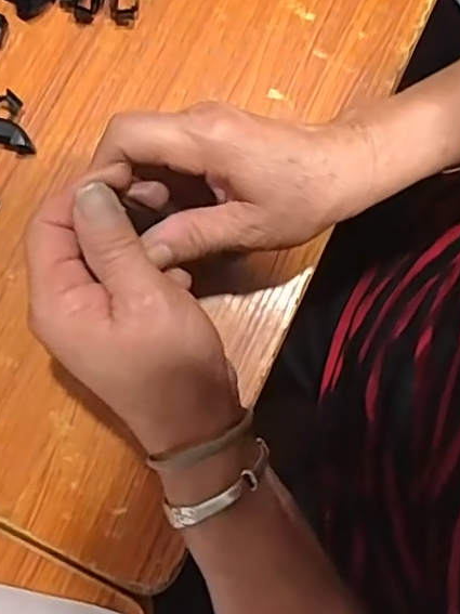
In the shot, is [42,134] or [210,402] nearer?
[210,402]

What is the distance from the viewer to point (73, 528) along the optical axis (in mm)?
339

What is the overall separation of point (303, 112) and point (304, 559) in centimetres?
23.8

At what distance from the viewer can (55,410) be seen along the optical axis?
346 mm

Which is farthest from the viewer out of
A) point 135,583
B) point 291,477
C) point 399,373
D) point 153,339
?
point 291,477

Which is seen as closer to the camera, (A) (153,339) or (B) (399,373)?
(A) (153,339)

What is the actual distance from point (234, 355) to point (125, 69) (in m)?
0.18

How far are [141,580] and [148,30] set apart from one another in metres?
0.31

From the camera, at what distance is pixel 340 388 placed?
0.46 m

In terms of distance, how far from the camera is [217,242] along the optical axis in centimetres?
28.3

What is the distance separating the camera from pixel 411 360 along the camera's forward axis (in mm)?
362

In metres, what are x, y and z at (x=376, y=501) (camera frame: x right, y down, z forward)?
(0.082, 0.108, 0.370)

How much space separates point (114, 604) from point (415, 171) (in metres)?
0.26

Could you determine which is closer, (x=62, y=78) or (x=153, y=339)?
(x=153, y=339)

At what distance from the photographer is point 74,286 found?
0.858 ft

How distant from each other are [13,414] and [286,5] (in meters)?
0.29

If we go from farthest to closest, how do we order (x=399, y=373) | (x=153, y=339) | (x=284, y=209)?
(x=399, y=373) > (x=284, y=209) > (x=153, y=339)

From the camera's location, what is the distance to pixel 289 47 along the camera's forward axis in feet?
1.20

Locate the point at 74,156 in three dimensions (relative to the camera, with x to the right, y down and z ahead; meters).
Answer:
(-0.092, -0.089, 0.359)

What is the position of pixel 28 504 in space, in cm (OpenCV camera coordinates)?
(-10.5, 10.1, 34.1)

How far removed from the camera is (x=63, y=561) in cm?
33.7

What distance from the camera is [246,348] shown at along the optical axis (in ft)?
1.15

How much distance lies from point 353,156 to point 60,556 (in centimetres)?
24.9
